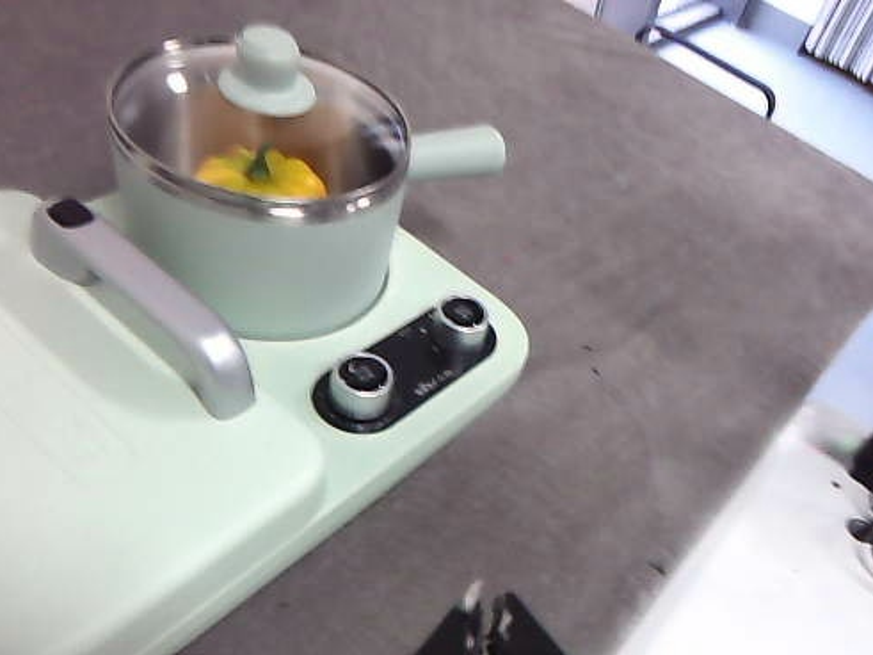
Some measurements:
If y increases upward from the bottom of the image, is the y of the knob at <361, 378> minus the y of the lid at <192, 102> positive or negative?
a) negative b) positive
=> a)
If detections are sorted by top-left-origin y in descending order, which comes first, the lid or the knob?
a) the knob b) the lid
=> a)
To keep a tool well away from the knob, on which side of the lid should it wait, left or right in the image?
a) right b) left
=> b)
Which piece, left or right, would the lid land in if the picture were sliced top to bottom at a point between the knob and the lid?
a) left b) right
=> a)
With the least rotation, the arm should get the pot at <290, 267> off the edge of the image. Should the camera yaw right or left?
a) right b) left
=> a)
